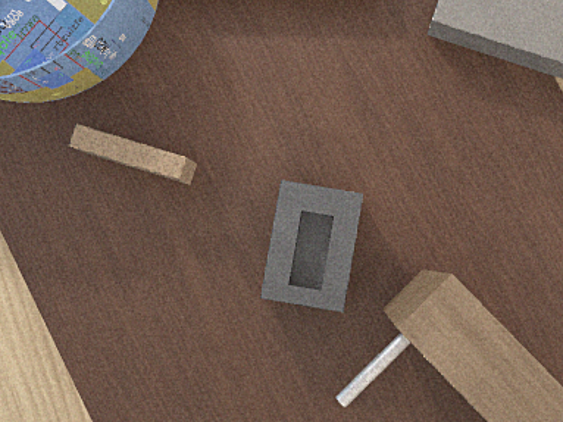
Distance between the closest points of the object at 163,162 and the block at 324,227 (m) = 0.062
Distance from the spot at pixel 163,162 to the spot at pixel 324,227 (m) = 0.109
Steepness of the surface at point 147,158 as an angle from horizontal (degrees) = 0
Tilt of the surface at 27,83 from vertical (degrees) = 1
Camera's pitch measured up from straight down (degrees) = 6
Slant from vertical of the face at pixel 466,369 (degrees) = 90
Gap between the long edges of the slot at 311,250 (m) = 0.021
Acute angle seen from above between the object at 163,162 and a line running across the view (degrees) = 17
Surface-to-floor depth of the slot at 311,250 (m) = 0.015
